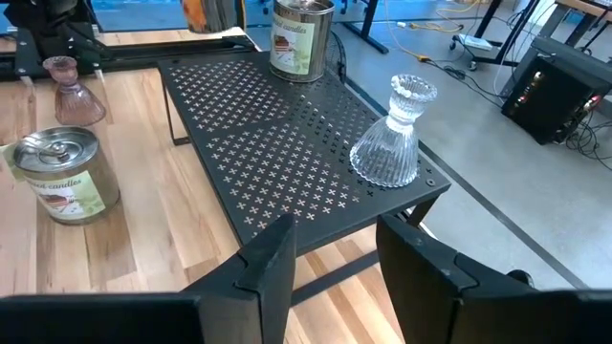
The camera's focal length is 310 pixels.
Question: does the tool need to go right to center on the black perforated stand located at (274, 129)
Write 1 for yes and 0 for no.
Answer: 0

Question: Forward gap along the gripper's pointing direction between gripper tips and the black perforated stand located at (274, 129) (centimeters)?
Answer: Looks like 23.0 cm.

